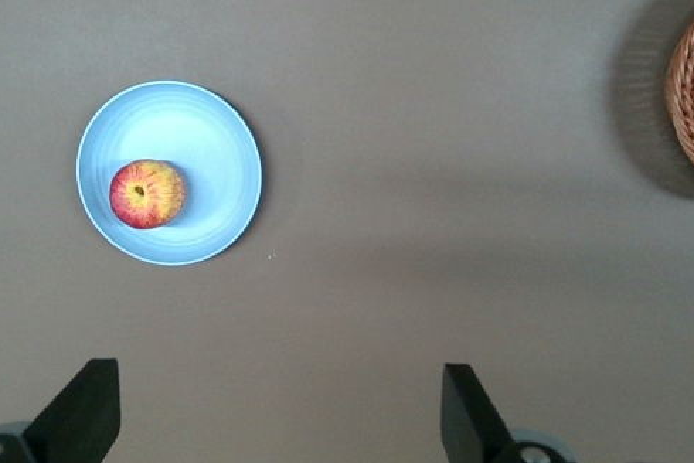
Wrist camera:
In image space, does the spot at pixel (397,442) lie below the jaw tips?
Yes.
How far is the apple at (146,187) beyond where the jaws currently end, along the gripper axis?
388 millimetres.
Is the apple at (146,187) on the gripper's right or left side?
Left.
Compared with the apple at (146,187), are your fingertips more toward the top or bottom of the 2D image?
Bottom.
